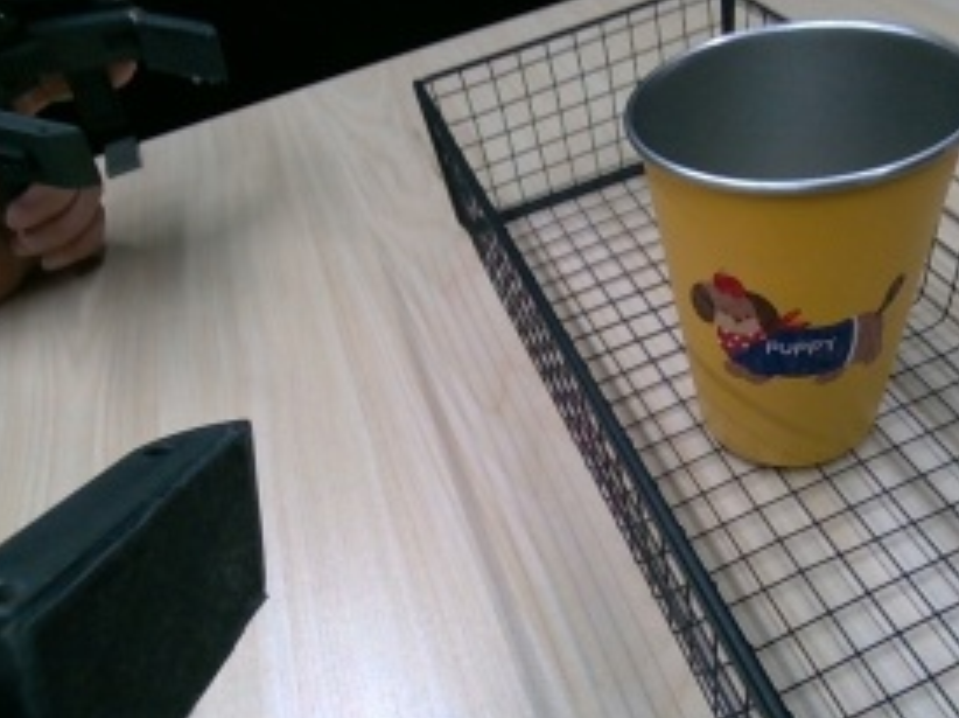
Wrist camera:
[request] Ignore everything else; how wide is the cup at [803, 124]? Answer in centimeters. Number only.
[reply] 7.2
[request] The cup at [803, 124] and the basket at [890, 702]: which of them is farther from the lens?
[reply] cup
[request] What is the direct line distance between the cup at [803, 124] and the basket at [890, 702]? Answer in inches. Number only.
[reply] 6.5
